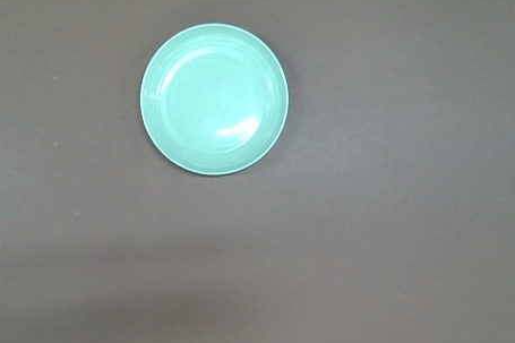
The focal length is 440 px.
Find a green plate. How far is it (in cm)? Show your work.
Position in the image: (213, 99)
Endpoints: (213, 24), (213, 176)
Apparent span = 176 - 24 = 152 px
Actual span ~ 20.0 cm
Depth = focal length * actual span / apparent span = 440 * 20.0 / 152 = 57.9 cm
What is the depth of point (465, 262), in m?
0.62
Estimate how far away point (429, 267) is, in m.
0.63
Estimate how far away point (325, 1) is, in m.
0.59
